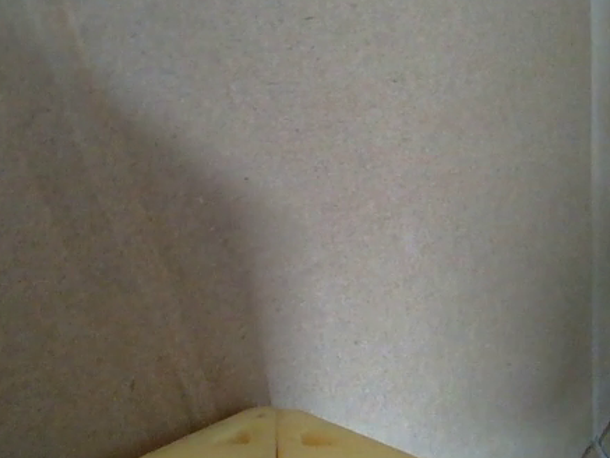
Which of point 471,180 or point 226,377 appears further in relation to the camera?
point 471,180

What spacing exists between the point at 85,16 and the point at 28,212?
0.96 inches

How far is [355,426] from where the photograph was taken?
0.120m

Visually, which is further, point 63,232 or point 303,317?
point 303,317

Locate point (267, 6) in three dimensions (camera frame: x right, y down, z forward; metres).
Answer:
(-0.006, -0.034, 0.084)

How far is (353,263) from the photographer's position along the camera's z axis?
0.109 meters

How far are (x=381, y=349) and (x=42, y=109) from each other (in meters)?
0.086

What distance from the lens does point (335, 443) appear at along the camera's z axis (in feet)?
0.256

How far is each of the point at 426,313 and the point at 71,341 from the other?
0.284 ft

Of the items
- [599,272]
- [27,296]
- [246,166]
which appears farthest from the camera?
[599,272]

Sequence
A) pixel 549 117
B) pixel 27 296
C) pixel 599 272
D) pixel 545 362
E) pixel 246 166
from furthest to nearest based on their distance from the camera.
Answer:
pixel 599 272, pixel 545 362, pixel 549 117, pixel 246 166, pixel 27 296

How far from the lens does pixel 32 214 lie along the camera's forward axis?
6.2cm

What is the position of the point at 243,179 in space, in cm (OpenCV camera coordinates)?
(-1.0, -0.8, 8.5)

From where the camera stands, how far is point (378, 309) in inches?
4.62

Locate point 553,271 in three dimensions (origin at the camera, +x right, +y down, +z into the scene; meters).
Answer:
(0.080, 0.014, 0.184)

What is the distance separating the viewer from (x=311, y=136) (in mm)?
95

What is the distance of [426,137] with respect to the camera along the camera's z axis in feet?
0.391

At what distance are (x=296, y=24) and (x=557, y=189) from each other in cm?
11.9

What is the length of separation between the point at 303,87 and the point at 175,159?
0.027m

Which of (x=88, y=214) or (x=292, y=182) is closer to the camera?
(x=88, y=214)

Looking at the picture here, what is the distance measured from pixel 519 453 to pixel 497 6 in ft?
0.478

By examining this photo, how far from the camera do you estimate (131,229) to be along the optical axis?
7.3 centimetres

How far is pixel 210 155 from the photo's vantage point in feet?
0.263
